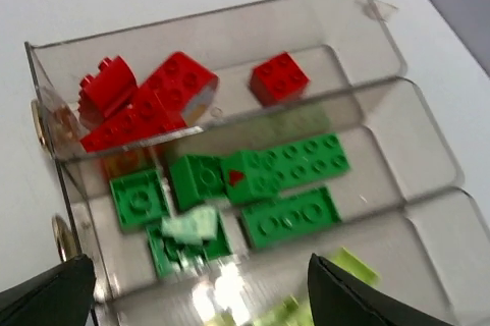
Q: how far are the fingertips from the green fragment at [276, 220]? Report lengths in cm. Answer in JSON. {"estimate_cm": 12.9}
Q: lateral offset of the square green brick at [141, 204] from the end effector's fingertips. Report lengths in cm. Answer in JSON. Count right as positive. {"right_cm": -4.4}
